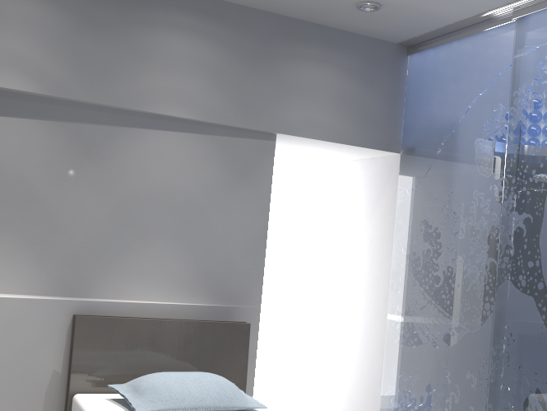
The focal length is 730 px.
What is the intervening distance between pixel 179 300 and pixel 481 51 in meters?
2.33

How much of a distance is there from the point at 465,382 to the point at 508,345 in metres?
0.43

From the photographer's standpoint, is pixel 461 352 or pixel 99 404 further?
pixel 461 352

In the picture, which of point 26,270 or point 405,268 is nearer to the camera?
point 26,270

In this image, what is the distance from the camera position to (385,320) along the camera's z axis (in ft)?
16.5

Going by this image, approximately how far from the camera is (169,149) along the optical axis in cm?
433

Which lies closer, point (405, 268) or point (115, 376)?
point (115, 376)

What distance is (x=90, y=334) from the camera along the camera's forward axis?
3.90 meters

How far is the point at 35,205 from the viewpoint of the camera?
3.99 m

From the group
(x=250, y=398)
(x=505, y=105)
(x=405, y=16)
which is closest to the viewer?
(x=250, y=398)

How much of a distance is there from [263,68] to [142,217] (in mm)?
1206

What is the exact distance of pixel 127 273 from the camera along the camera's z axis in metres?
4.21

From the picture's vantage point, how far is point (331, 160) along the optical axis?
18.8 feet

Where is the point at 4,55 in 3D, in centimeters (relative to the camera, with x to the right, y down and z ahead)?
(-143, -80, 385)

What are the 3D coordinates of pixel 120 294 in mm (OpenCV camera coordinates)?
(-886, 514, 4193)

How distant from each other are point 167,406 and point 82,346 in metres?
0.67

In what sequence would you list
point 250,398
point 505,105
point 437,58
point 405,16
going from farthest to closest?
point 437,58 → point 405,16 → point 505,105 → point 250,398

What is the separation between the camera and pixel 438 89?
4.73 meters

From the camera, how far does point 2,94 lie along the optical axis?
154 inches

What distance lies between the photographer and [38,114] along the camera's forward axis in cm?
400

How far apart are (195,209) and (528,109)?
1.97 meters

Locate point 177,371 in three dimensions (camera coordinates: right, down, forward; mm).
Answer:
(-543, 937, 4093)

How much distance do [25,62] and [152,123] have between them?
79 centimetres
